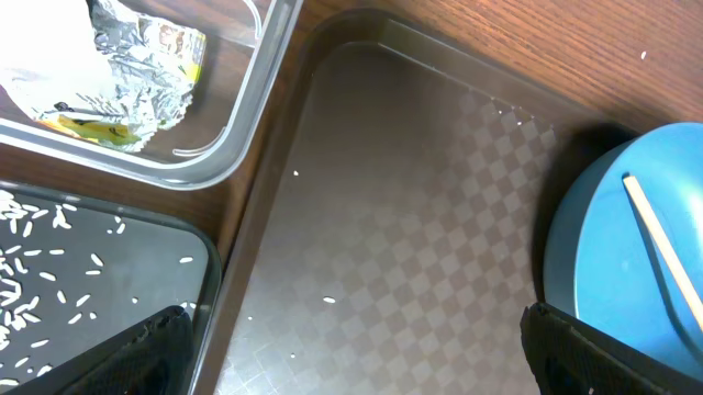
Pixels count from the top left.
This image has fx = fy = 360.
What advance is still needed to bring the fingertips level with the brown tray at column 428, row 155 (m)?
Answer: 0.15 metres
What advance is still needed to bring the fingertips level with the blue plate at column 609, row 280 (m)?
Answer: 0.14 metres
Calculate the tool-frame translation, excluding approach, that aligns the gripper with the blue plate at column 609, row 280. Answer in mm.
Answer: 193 millimetres right, 101 millimetres down
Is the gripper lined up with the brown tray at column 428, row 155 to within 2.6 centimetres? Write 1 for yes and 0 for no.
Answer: 0
